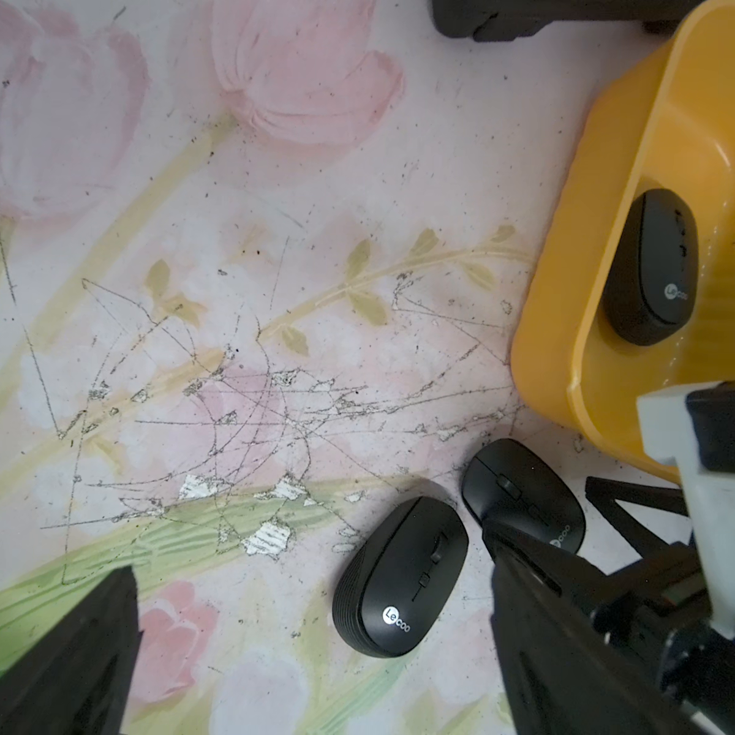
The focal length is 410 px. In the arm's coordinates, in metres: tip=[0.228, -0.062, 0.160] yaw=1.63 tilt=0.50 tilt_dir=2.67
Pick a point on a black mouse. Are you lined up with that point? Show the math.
Black mouse: pixel (401, 575)
Going straight down, the gripper lands at: (251, 440)
Error right in the picture ≈ 0.082 m
Error up in the picture ≈ -0.072 m
Picture right, in the arm's axes = (cos(yaw), sin(yaw)) = (cos(1.63), sin(1.63)) = (-0.059, 0.998)
Picture up, in the arm's axes = (-sin(yaw), cos(yaw)) = (-0.998, -0.059)
Move = error right * picture right + error up * picture up = 0.082 * (-0.059, 0.998) + (-0.072) * (-0.998, -0.059) = (0.067, 0.086) m
New position = tip + move = (0.228, -0.062) + (0.067, 0.086) = (0.295, 0.024) m
Distance to move = sqrt(0.067^2 + 0.086^2) = 0.109 m
Lined up (within 0.02 m)? 0.109 >= 0.02, so no
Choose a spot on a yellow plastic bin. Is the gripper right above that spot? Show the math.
Yellow plastic bin: pixel (727, 120)
Going straight down, the gripper lands at: (251, 440)
Error right in the picture ≈ 0.324 m
Error up in the picture ≈ 0.194 m
Picture right, in the arm's axes = (cos(yaw), sin(yaw)) = (cos(1.63), sin(1.63)) = (-0.059, 0.998)
Picture up, in the arm's axes = (-sin(yaw), cos(yaw)) = (-0.998, -0.059)
Move = error right * picture right + error up * picture up = 0.324 * (-0.059, 0.998) + 0.194 * (-0.998, -0.059) = (-0.213, 0.312) m
New position = tip + move = (0.228, -0.062) + (-0.213, 0.312) = (0.015, 0.250) m
Distance to move = sqrt((-0.213)^2 + 0.312^2) = 0.378 m
Lined up (within 0.02 m)? 0.378 >= 0.02, so no
